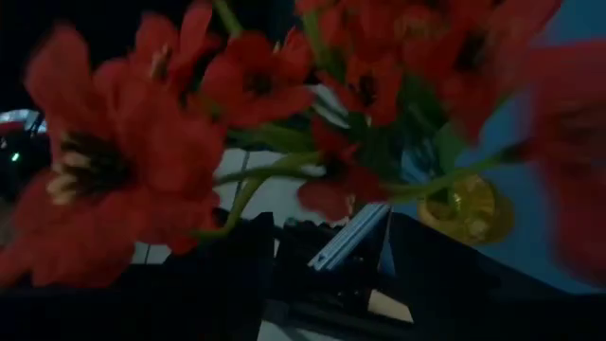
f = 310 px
lens-to-point (434,251) distance: 0.077 metres
point (365,290) observed depth: 0.363 metres
nearer to lens (point (494,176) / point (411,294)): Point (411,294)
sensor-to-point (470,251) distance: 0.076 metres
point (494,176) to point (470,262) dist: 0.304 metres
nearest pick (point (405,234), point (470,262)): Point (470,262)
range point (411,294) to point (365,290): 0.296 metres
